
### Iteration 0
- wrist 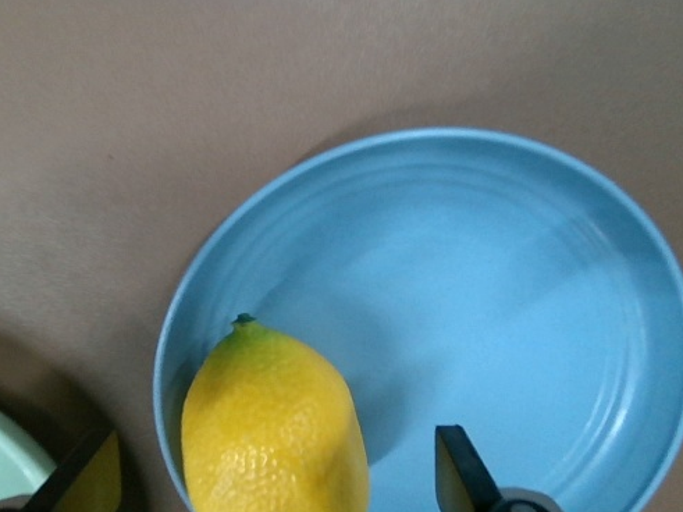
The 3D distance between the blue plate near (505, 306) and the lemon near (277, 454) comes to one hundred millimetres.
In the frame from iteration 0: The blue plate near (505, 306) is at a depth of two hundred five millimetres.

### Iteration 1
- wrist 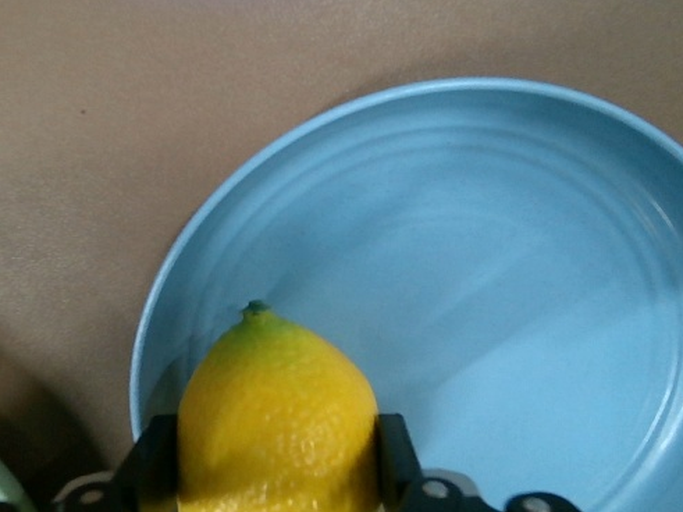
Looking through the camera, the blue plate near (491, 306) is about one hundred seventy-six millimetres away.

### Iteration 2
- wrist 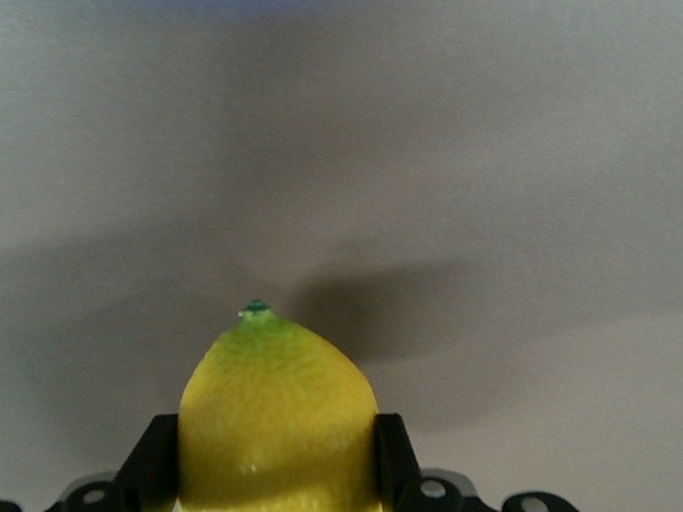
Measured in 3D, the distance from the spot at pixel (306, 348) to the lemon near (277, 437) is twenty-six millimetres.
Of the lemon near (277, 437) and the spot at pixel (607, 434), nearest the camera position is the lemon near (277, 437).

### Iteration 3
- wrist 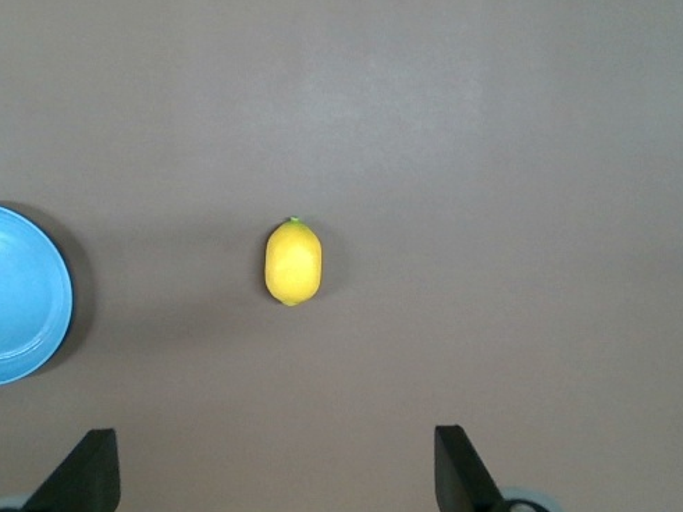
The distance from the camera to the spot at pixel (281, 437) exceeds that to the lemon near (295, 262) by ninety-two millimetres.
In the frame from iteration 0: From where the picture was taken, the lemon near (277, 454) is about one hundred fifty-nine millimetres away.
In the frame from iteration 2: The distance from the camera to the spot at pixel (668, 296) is one hundred eighty-four millimetres.
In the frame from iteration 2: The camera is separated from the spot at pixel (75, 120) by one hundred fifty-five millimetres.
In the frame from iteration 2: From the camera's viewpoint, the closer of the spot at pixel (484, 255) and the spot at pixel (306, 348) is the spot at pixel (306, 348).
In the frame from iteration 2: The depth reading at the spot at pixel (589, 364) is one hundred ninety-nine millimetres.
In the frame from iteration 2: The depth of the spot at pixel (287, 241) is one hundred seventy-five millimetres.
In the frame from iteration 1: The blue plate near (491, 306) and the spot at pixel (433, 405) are thirty-nine millimetres apart.
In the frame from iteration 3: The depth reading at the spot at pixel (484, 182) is six hundred eleven millimetres.
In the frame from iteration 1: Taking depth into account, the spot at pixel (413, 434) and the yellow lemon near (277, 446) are seventy-two millimetres apart.
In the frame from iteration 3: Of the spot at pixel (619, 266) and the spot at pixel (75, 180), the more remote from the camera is the spot at pixel (619, 266).
